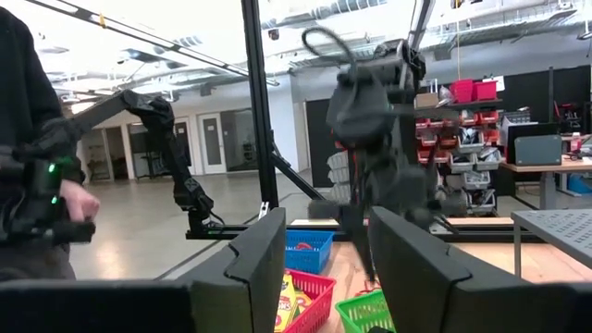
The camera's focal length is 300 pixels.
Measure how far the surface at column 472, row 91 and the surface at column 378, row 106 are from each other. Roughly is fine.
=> 2.1m
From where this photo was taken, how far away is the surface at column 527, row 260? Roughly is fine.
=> 0.6m
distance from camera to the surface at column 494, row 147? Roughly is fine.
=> 2.0m
